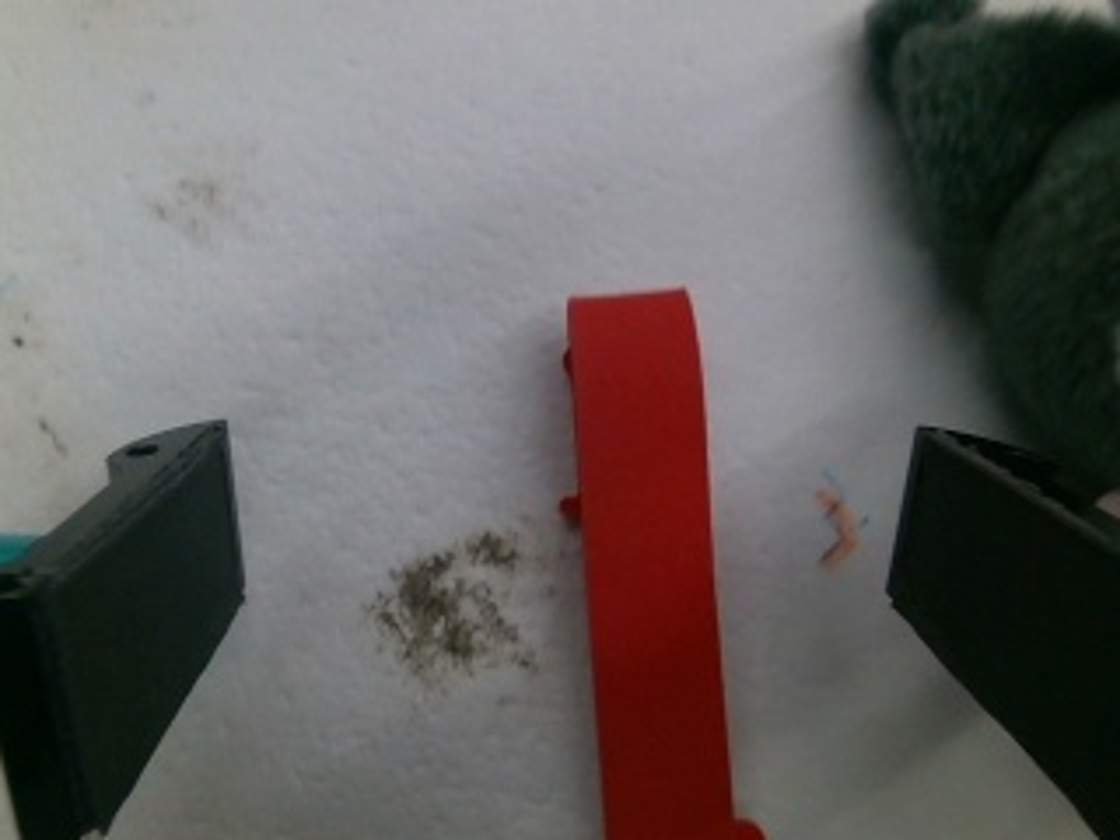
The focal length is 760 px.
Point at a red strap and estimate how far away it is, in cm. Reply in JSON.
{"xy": [642, 505], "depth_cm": 9.9}
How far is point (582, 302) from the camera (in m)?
0.103
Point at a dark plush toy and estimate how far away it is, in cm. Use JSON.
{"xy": [1065, 124], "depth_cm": 9.5}
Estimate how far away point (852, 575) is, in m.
0.108
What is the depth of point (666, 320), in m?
0.102
